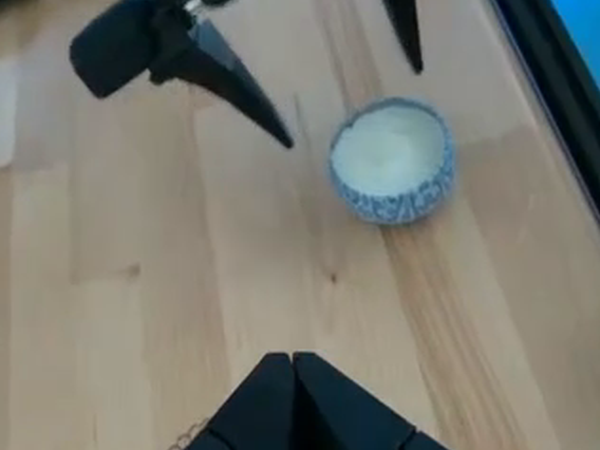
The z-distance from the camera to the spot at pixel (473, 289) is 12.1 inches.
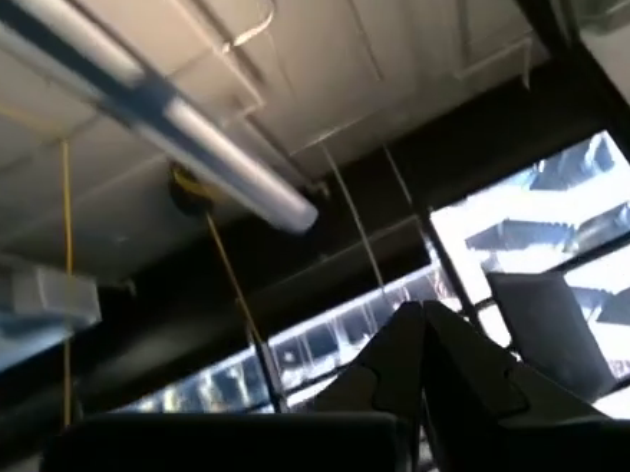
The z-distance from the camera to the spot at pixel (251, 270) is 122.6 inches.
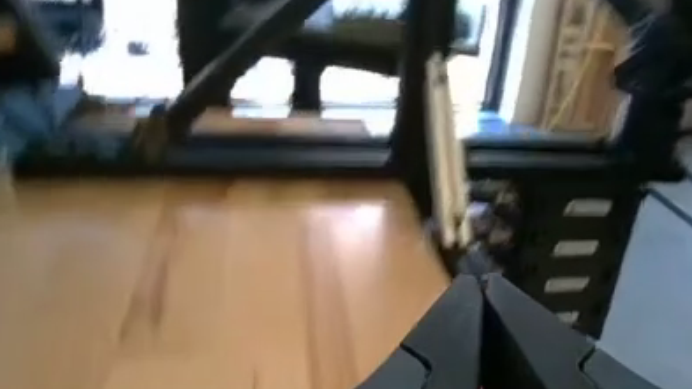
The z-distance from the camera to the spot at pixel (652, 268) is 78.1 inches.
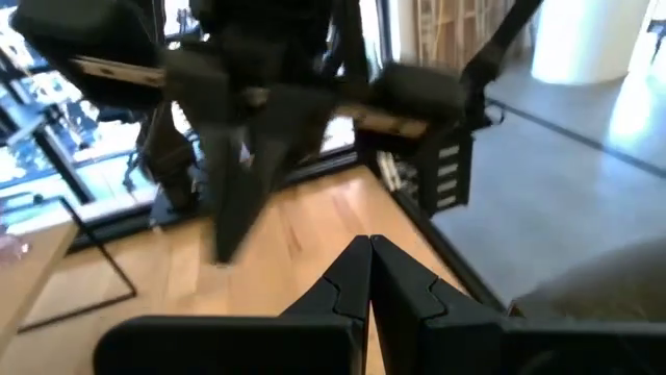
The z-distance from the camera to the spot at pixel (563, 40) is 107.1 inches.
